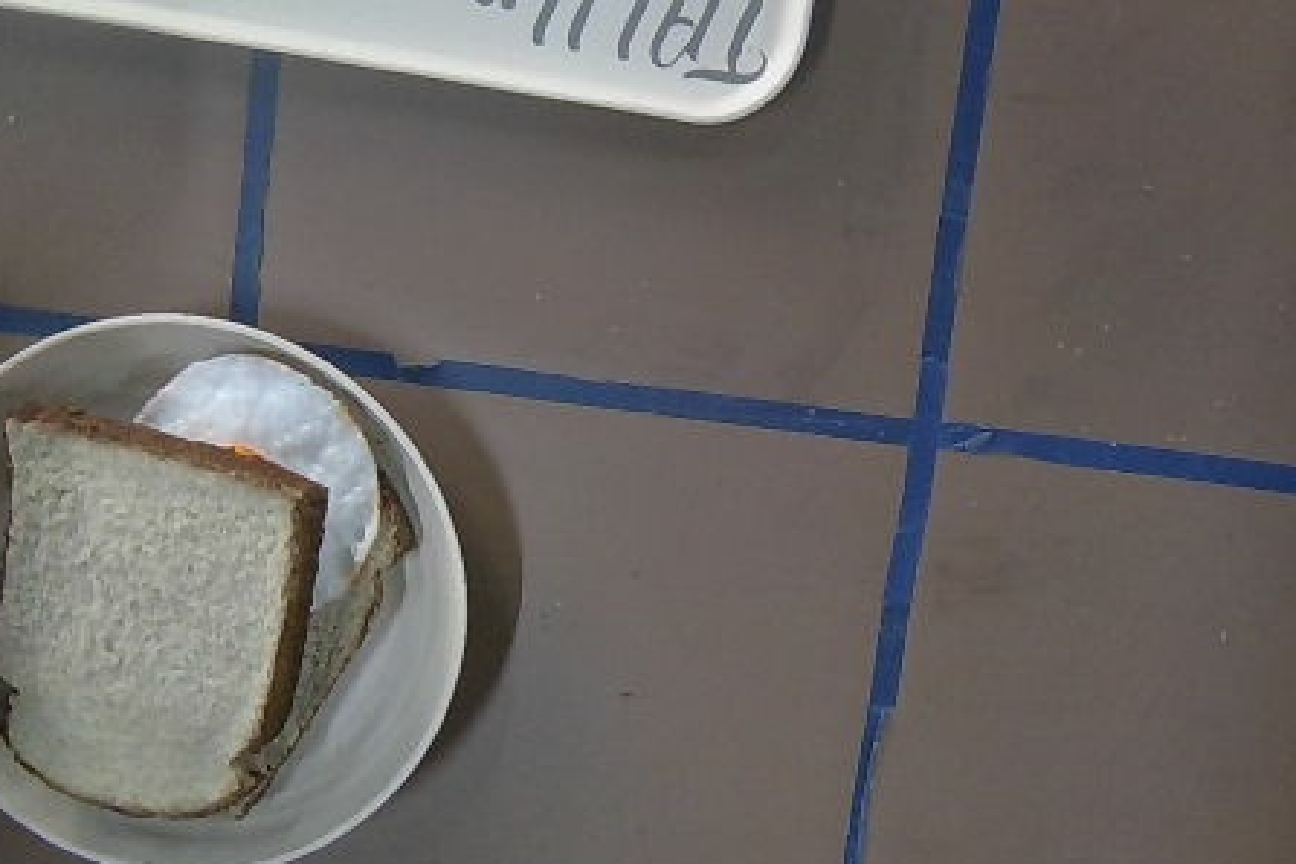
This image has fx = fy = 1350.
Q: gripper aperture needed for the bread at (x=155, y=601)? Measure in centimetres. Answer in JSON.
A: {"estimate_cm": 10.6}
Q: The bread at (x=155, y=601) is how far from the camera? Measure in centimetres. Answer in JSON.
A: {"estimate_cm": 45.9}
